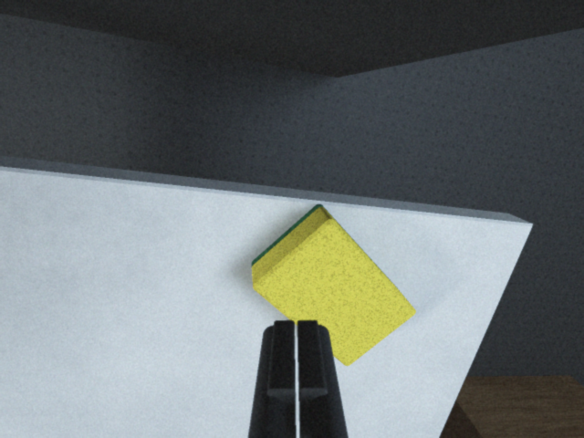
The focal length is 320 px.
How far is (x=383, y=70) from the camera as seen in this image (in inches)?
34.89

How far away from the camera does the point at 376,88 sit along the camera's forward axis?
0.90 meters

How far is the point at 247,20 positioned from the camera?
40.4 centimetres

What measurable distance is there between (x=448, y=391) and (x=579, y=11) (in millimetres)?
340

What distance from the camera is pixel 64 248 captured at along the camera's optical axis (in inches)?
8.23

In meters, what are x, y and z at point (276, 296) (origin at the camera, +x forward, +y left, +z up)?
(0.208, 0.010, -0.051)

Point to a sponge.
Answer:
(330,285)

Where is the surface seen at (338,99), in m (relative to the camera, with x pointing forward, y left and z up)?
(0.894, -0.131, 0.340)

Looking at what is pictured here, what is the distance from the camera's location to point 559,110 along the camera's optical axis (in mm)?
1014

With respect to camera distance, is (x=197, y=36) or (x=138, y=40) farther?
(x=138, y=40)

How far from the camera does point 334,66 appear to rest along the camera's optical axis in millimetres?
668

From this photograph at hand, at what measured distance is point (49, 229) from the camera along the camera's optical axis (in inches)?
8.00

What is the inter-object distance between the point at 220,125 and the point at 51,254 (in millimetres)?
720

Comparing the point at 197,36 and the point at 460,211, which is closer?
the point at 460,211

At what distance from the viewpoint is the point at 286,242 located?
21.4 centimetres

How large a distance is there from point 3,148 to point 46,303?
0.85 meters

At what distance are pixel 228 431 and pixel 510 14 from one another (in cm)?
42.7

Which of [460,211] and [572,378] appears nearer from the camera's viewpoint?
[460,211]
